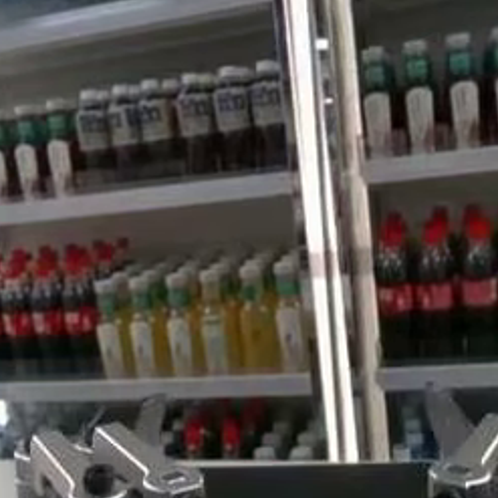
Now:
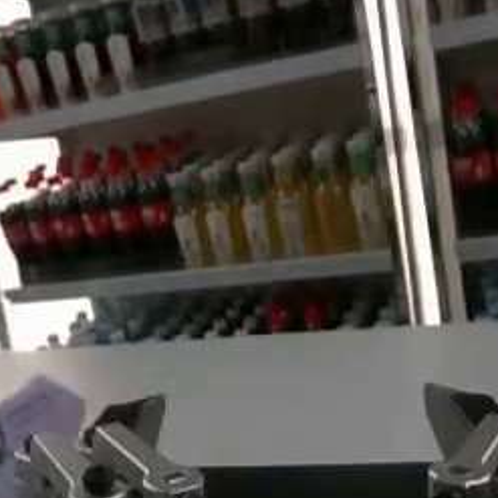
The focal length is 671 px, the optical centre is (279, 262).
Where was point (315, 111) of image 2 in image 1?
[246, 231]
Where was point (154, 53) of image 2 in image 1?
[93, 161]
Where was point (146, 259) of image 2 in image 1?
[65, 365]
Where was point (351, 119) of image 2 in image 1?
[281, 242]
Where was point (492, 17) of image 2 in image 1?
[418, 158]
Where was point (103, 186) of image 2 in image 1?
[29, 286]
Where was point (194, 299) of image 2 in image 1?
[112, 409]
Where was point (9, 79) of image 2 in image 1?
out of view
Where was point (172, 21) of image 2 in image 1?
[114, 133]
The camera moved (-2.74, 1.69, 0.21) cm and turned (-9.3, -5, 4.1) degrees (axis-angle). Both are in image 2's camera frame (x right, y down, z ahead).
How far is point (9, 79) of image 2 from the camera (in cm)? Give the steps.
Same point in image 1: out of view, so can't triangulate
Depth ≈ 138.6 cm
